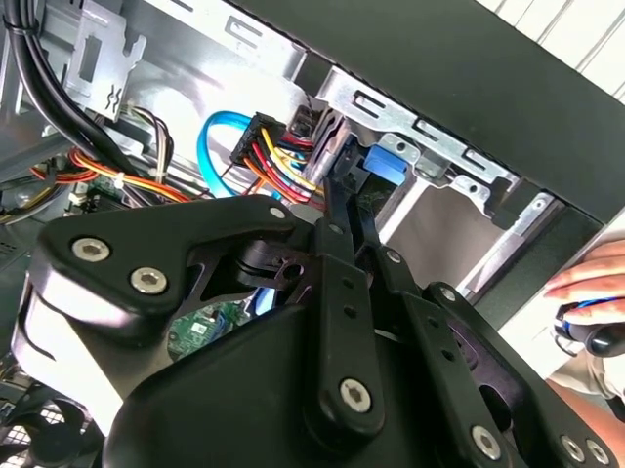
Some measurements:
* **the blue carrier at pixel <386, 161> depth estimate:** 15.1 cm
* **Euclidean the blue carrier at pixel <386, 161>–the surface at <507, 82>:** 4.8 cm
* **closer to camera (the surface at <596, 360> vs the surface at <112, 197>):** the surface at <112, 197>
* **farther-by the surface at <520, 152> vs the surface at <340, 261>:** 3.3 cm
* **line length the surface at <340, 261> to the surface at <520, 152>:** 8.2 cm
